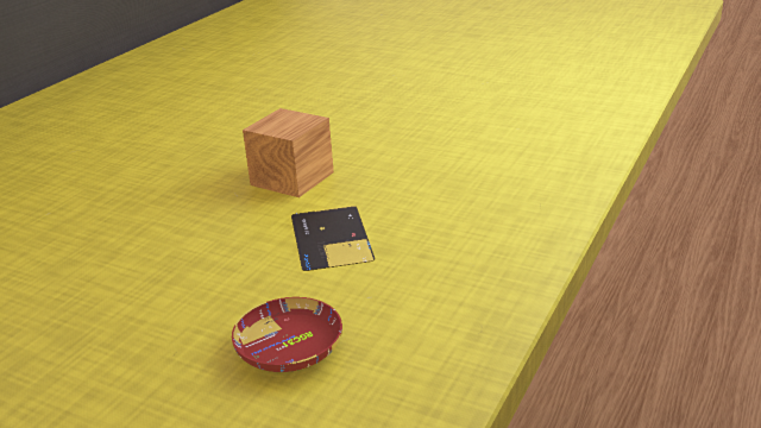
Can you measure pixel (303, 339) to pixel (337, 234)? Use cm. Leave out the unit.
13.2
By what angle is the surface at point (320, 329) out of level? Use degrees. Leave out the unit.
0
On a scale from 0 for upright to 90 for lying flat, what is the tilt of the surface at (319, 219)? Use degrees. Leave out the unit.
90
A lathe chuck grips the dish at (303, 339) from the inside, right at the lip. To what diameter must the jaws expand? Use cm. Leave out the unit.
6.7
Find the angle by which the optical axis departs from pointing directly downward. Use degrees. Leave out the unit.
61
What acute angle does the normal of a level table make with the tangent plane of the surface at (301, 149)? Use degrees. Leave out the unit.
0
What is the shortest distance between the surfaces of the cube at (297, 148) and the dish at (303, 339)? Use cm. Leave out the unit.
16.3
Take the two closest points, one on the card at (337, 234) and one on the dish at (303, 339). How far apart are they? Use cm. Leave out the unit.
5.1
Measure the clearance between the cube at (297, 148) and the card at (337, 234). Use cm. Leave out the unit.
2.8
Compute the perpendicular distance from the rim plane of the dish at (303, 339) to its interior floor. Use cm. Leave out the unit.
1.0
